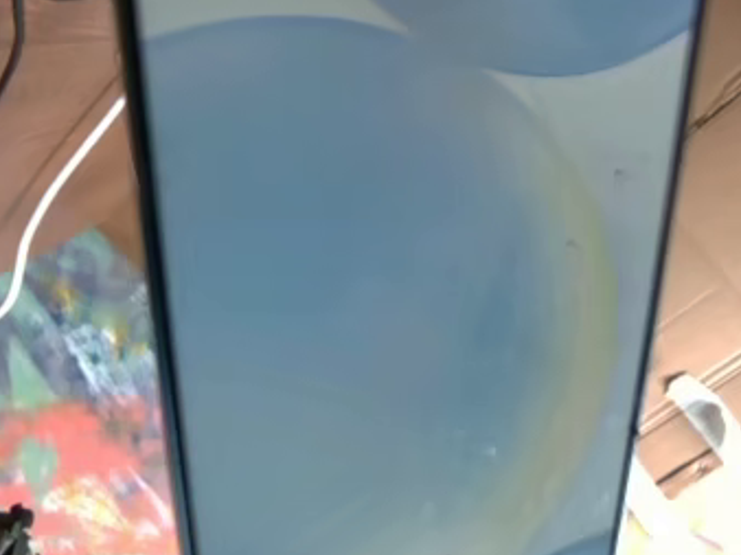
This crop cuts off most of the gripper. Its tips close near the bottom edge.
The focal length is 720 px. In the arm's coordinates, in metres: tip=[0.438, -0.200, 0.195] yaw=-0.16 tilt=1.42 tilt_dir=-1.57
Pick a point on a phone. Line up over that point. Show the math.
Phone: pixel (408, 60)
Going straight down, the gripper lands at: (243, 439)
Error right in the image ≈ 0.047 m
Error up in the image ≈ -0.002 m
Image right, in the arm's axes = (cos(yaw), sin(yaw)) = (cos(-0.16), sin(-0.16)) = (0.987, -0.159)
Image up, in the arm's axes = (-sin(yaw), cos(yaw)) = (0.159, 0.987)
Move = error right × image right + error up × image up = 0.047 × (0.987, -0.159) + (-0.002) × (0.159, 0.987) = (0.046, -0.009) m
Goal = tip + move = (0.438, -0.200) + (0.046, -0.009) = (0.484, -0.209) m
Length of the move = √(0.046² + (-0.009)²) = 0.047 m
Lined up to begin with (within 0.02 m)? 0.047 ≥ 0.02, so no
